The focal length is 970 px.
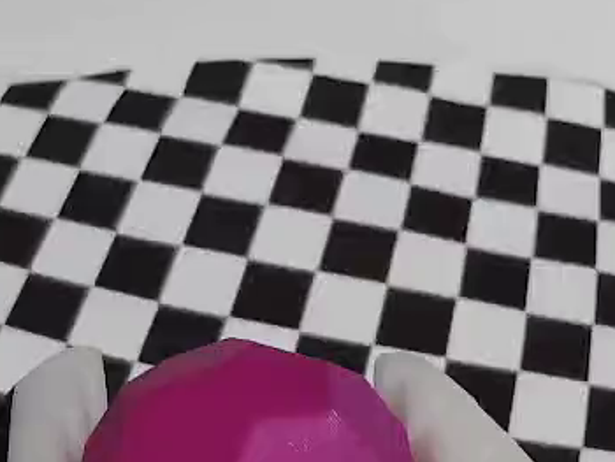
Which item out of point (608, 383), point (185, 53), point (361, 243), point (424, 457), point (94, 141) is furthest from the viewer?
point (185, 53)

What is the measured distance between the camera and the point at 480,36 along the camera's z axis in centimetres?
33.7

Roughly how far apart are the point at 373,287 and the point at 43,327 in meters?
0.093

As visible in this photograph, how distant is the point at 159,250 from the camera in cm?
27.7

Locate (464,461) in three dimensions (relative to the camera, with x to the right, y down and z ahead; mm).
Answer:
(16, 23, 92)

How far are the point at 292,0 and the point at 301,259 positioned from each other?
0.117 m

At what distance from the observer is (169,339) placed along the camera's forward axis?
0.258m

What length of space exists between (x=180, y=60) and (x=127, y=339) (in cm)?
11.2

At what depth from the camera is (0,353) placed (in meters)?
0.252

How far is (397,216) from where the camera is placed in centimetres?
28.4

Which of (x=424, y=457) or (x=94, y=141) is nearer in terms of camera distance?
(x=424, y=457)

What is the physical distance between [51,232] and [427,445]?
0.203 meters

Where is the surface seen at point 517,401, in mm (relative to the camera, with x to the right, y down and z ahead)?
(55, 45, 245)

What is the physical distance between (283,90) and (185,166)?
0.148 feet

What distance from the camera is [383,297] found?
266 millimetres

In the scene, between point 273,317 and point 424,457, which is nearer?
point 424,457

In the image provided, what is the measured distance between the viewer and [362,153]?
11.84 inches

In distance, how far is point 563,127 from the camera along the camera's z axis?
30.9cm

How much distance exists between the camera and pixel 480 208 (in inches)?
11.32

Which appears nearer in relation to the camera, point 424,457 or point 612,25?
point 424,457

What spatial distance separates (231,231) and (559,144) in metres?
0.110

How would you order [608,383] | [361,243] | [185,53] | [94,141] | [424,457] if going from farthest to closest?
1. [185,53]
2. [94,141]
3. [361,243]
4. [608,383]
5. [424,457]

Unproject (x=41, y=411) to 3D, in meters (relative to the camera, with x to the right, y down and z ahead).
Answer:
(-0.030, 0.020, 0.103)
